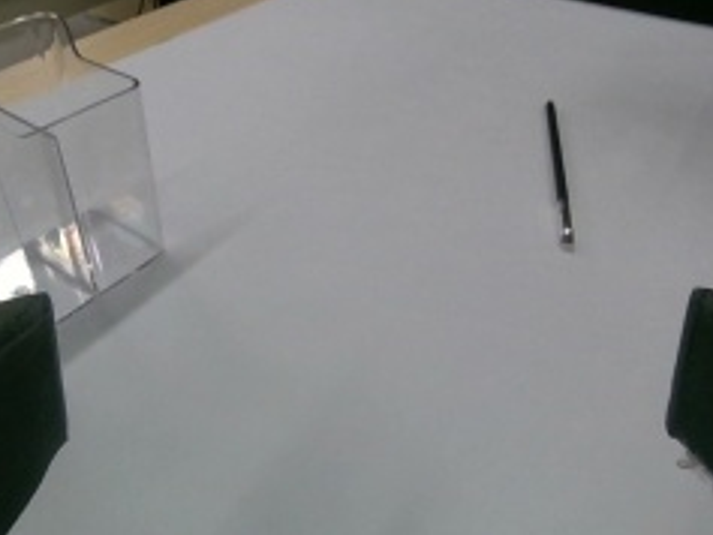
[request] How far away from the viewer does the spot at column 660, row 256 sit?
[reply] Around 32.4 centimeters
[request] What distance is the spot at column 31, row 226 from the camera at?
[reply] Around 22.9 centimeters
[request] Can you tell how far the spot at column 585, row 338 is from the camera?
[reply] Around 27.9 centimeters
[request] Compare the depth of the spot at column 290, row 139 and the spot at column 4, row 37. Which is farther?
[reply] The spot at column 290, row 139
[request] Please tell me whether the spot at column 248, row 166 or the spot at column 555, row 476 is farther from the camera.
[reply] The spot at column 248, row 166
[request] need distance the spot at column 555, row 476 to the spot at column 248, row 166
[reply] Around 22.6 centimeters
